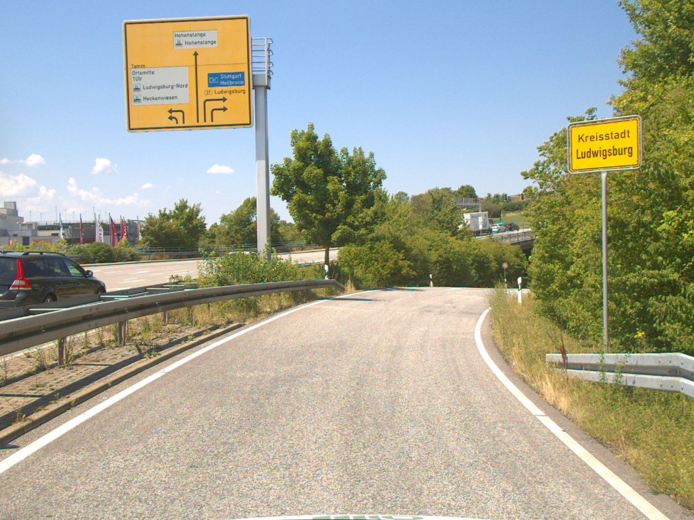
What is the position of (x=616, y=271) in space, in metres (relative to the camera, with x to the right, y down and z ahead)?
(4.15, 0.17, 10.87)

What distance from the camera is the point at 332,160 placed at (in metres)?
34.7

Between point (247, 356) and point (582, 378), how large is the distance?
4841 mm

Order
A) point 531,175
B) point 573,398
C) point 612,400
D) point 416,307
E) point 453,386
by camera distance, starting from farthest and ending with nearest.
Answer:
1. point 416,307
2. point 531,175
3. point 453,386
4. point 573,398
5. point 612,400

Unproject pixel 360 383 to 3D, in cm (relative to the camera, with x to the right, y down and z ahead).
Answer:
(17, 145, 864)

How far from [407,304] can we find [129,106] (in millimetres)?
11237

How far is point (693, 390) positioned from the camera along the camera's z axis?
18.5 ft

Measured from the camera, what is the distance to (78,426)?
6.06 m

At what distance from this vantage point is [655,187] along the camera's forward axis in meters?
9.37

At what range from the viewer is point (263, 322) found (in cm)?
1565

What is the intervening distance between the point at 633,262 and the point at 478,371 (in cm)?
268

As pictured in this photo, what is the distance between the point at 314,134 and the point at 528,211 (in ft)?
57.5

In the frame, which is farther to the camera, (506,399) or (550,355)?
(550,355)

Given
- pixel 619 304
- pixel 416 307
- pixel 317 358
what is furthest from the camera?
pixel 416 307

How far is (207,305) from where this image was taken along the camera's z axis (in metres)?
15.6

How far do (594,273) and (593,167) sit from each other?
1.58 m

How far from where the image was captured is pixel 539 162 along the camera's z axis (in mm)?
16930

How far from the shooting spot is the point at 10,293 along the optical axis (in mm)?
13482

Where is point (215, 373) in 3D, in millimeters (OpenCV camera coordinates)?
(-1691, 1397, 8991)

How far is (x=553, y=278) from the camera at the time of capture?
1767cm

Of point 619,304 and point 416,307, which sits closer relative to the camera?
point 619,304

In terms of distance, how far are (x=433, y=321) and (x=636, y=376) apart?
11287 mm

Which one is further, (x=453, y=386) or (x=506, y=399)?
(x=453, y=386)
